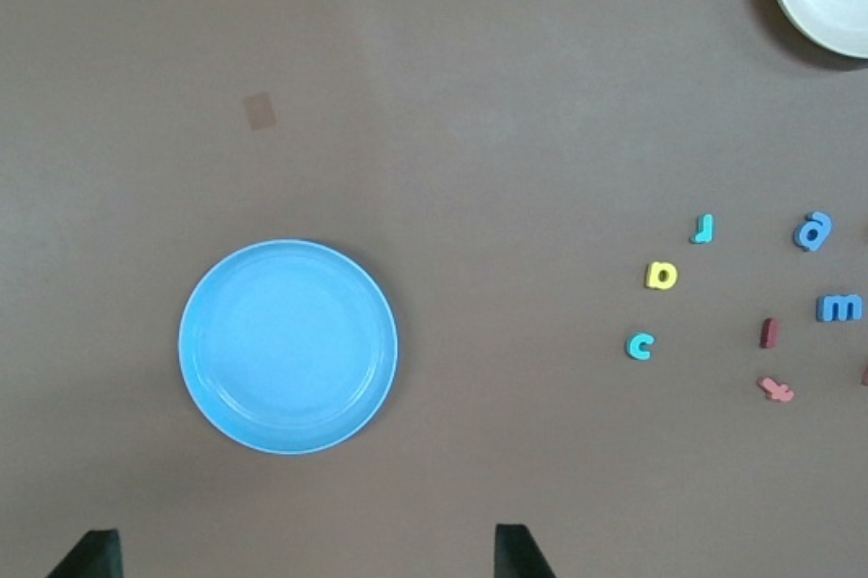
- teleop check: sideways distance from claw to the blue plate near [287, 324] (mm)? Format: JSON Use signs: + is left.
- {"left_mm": 50}
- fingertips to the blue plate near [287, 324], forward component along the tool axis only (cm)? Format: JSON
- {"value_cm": 42.4}
